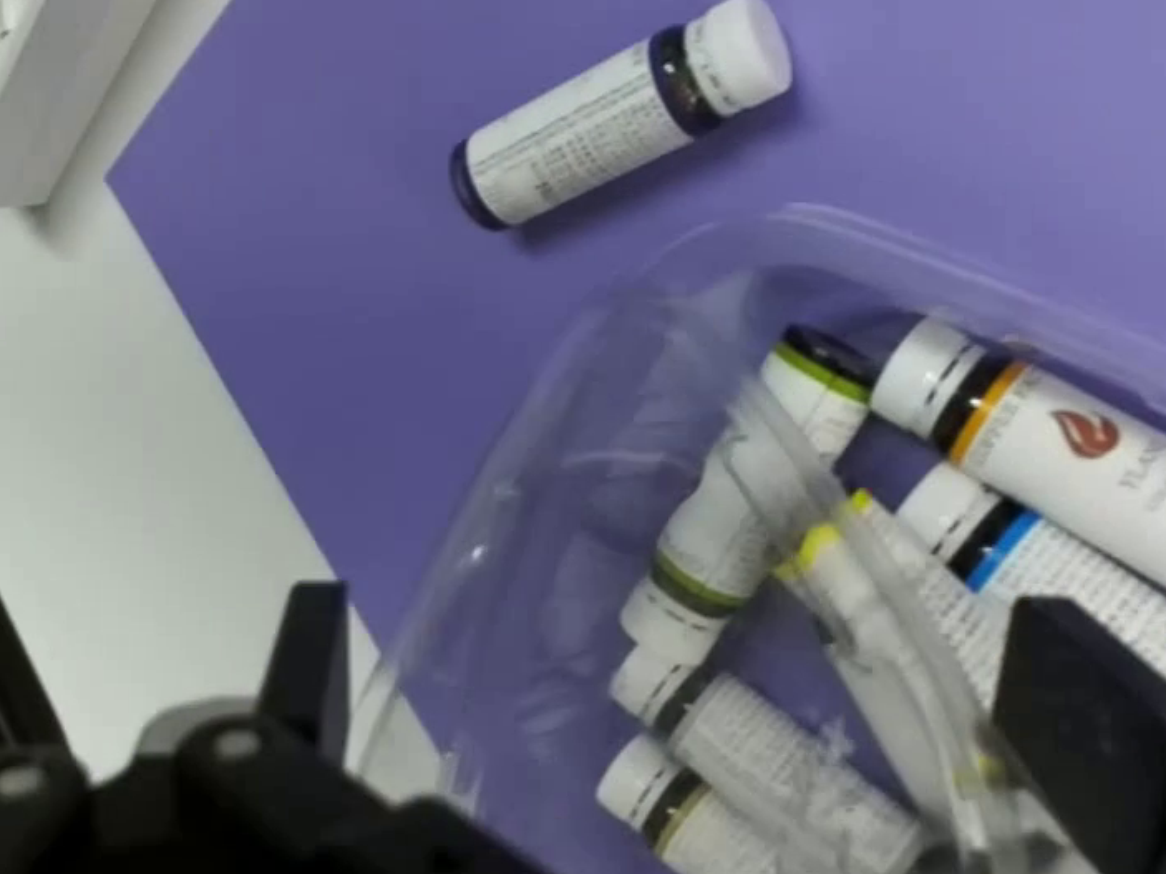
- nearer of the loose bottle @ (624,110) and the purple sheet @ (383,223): loose bottle
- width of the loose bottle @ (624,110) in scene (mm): 25
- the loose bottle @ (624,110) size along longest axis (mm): 82
